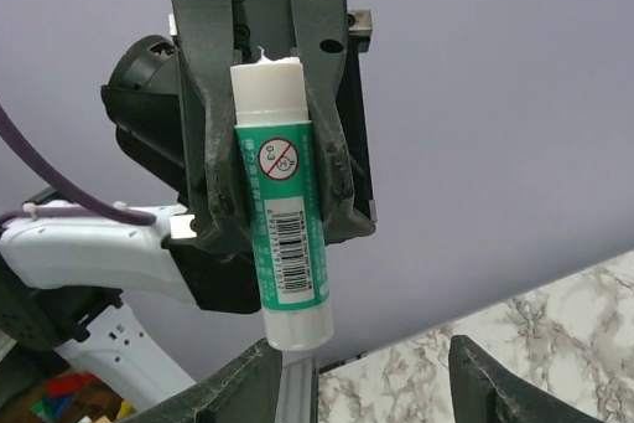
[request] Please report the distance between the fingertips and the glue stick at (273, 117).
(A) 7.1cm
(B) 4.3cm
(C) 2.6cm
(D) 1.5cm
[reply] (A)
